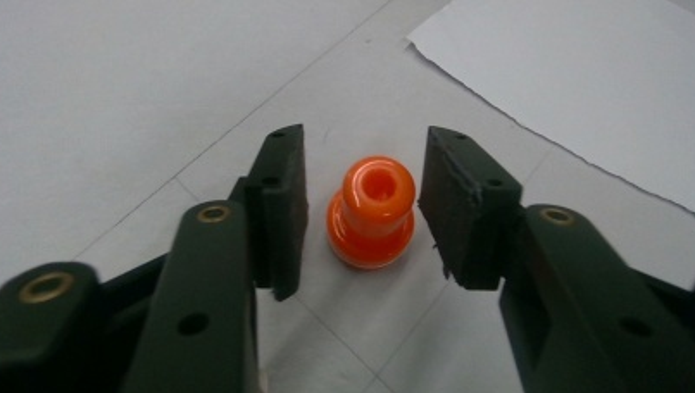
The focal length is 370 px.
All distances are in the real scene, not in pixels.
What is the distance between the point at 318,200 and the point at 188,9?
0.103 meters

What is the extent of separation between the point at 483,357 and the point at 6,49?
7.94 inches

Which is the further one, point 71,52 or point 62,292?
point 71,52

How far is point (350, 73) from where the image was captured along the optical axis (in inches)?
5.65

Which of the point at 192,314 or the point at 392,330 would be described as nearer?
the point at 192,314

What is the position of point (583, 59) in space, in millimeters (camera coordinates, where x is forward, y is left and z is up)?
(153, -96, 56)

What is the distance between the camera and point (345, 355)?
0.103 metres

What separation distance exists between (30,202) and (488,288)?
0.452 feet

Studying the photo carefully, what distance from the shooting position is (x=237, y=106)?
135mm

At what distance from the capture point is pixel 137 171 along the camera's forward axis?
12.2 cm

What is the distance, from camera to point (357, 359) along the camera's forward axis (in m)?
0.103

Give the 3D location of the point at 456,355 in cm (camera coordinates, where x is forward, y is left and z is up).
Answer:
(10.5, -3.0, -4.4)

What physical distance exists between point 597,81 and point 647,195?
4.9 centimetres

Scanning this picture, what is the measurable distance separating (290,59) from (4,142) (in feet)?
0.341

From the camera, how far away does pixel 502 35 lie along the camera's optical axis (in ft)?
0.511

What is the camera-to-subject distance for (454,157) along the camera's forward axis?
0.087m

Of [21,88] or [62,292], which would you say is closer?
[62,292]

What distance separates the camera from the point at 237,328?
4.9cm

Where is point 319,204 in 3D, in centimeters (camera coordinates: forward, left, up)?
(12.1, 0.9, -0.2)

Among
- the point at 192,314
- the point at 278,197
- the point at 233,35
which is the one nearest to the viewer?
the point at 192,314

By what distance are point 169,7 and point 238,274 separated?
5.69 inches

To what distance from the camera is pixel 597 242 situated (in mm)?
67

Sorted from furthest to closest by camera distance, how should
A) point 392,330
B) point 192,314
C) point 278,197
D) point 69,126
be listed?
1. point 69,126
2. point 392,330
3. point 278,197
4. point 192,314
